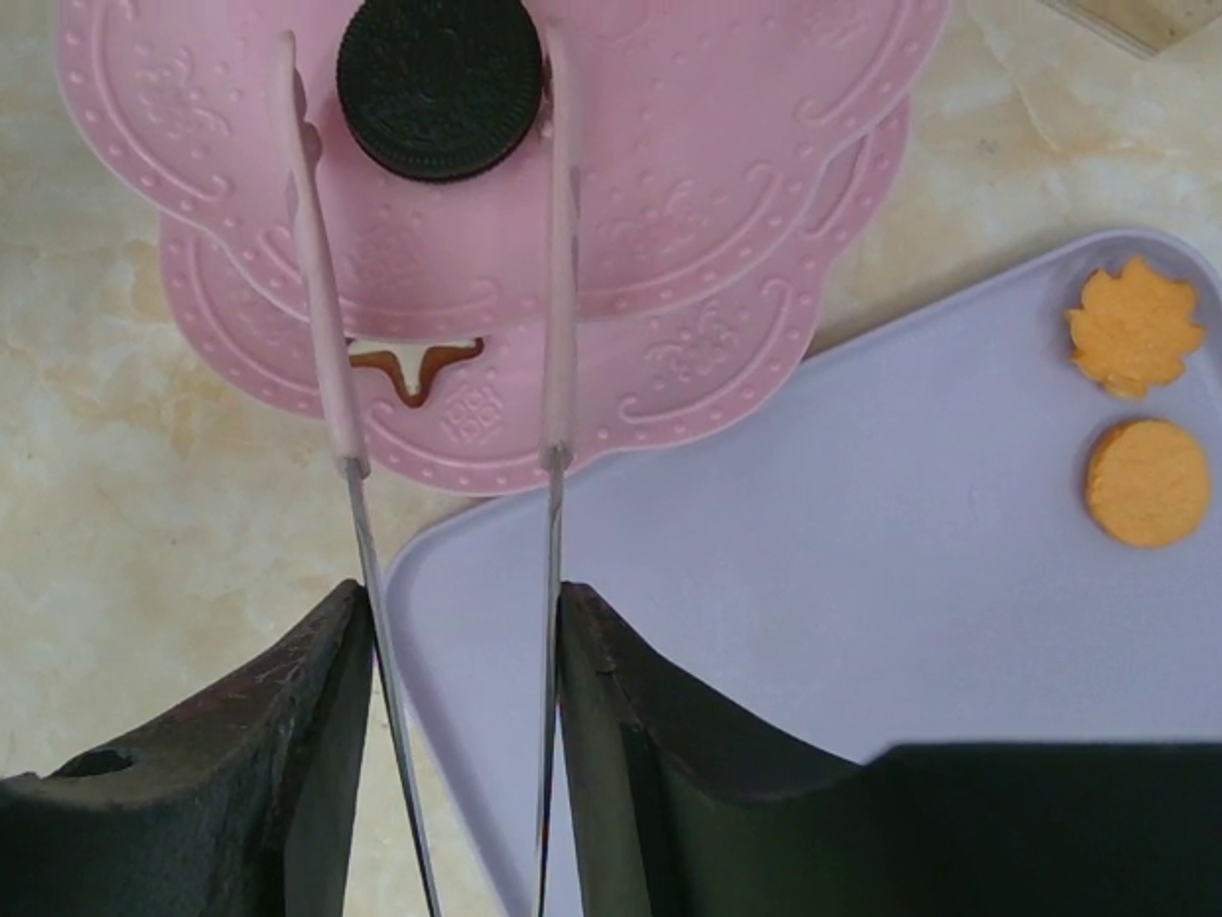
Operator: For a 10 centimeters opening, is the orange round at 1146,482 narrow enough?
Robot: Yes.
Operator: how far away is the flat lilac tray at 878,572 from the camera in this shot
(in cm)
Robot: 30.0
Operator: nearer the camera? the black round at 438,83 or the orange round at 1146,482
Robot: black round
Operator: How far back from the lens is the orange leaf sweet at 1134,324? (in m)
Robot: 0.279
